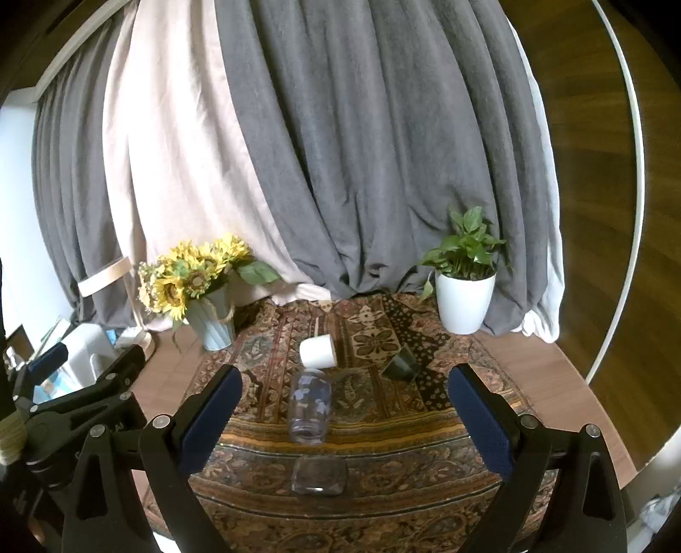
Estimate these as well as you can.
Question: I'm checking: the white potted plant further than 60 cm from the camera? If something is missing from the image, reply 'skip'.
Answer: nope

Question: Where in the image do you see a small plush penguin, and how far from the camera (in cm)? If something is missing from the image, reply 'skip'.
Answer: skip

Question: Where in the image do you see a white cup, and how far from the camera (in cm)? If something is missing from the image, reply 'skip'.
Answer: (318, 351), 49.4 cm

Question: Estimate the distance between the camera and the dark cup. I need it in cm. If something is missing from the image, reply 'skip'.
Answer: 44.4 cm

